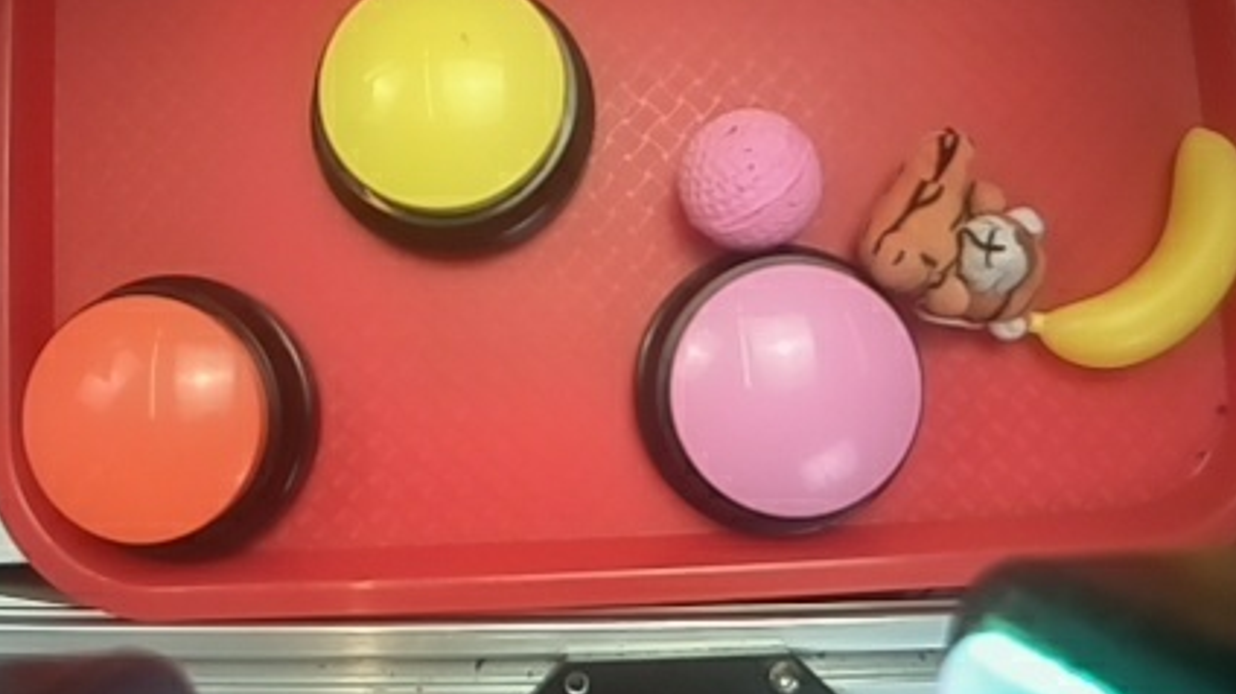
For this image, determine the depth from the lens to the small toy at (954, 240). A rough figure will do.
~27 centimeters.

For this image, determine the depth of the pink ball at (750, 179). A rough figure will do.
~27 centimeters.

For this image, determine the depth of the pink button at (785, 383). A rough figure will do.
~27 centimeters.

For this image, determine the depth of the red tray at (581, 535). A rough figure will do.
~30 centimeters.

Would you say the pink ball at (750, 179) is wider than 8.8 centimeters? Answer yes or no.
No.

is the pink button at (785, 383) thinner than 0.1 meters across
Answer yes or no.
Yes.

